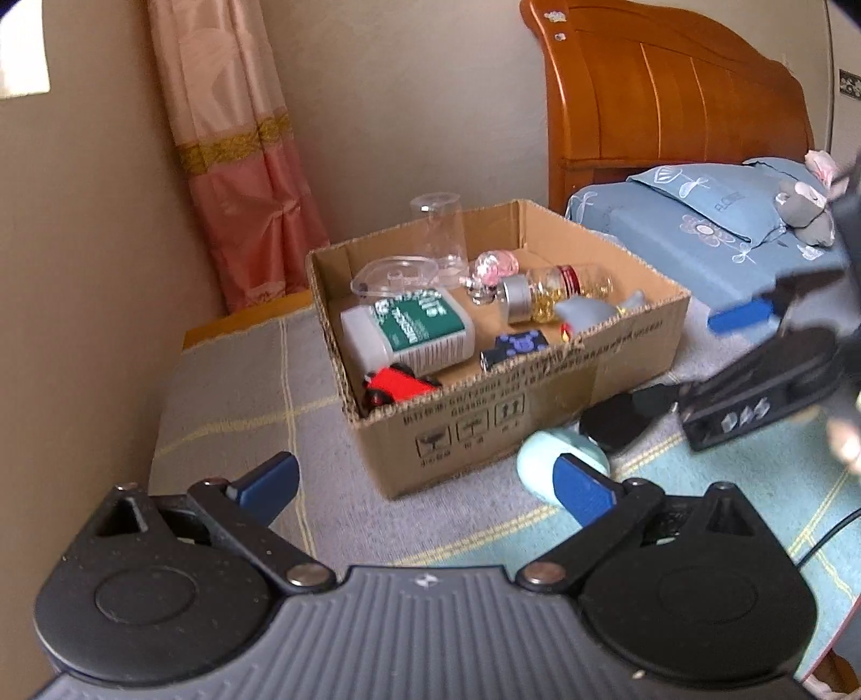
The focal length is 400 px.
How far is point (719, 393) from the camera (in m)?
0.13
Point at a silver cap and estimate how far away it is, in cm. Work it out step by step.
Position in the image: (515, 300)
Opposite edges: (512, 275), (518, 322)
Apparent size = √((518 − 512)² + (322 − 275)²) = 47 px
Physical size ≈ 3.8 cm
Depth = focal length × physical size ÷ apparent size = 400 × 3.8 ÷ 47 = 32.3 cm
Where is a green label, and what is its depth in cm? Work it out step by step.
Position in the image: (410, 319)
Opposite edges: (380, 328), (451, 306)
Apparent size = √((451 − 380)² + (328 − 306)²) = 74 px
Physical size ≈ 5.4 cm
Depth = focal length × physical size ÷ apparent size = 400 × 5.4 ÷ 74 = 29.2 cm
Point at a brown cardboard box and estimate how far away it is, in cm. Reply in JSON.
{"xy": [423, 441], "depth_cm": 21.6}
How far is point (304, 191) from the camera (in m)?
0.78
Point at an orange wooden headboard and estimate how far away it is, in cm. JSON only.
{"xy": [647, 86], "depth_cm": 84.8}
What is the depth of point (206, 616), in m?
0.04
